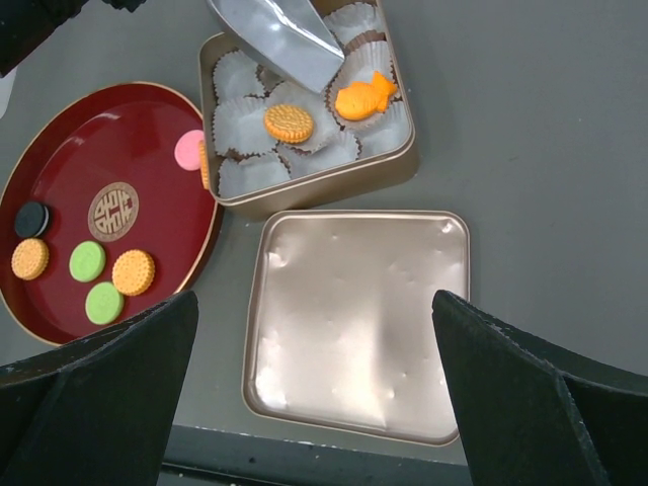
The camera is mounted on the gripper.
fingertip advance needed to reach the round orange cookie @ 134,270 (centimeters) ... 16.2
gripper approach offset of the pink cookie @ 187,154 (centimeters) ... 27.3
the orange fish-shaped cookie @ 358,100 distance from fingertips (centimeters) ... 27.3
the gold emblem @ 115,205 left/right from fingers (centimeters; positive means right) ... -23.3
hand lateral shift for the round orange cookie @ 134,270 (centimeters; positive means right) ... -19.1
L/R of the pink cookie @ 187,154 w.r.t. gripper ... left
